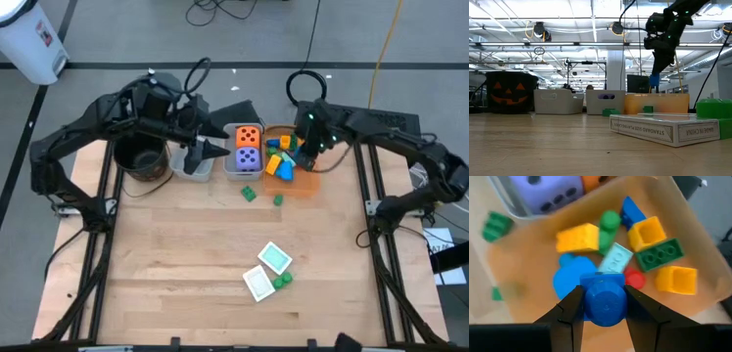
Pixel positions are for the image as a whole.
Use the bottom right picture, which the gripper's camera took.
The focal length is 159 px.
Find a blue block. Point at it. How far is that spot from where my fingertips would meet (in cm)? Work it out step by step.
Where the fingertips would meet: at (603, 291), depth ≈ 10.9 cm
Blue block: at (604, 304), depth ≈ 9.2 cm
Ahead = object depth - fingertip depth = 9.2 - 10.9 = -1.7 cm
Right of the fingertips ≈ -0.1 cm
Down from the fingertips ≈ 0.4 cm
Distance = √(ahead² + right² + down²) = √((-1.7)² + (-0.1)² + 0.4²) = 1.7 cm
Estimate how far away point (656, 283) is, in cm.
23.7
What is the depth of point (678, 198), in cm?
19.8
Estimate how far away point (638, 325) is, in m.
0.077
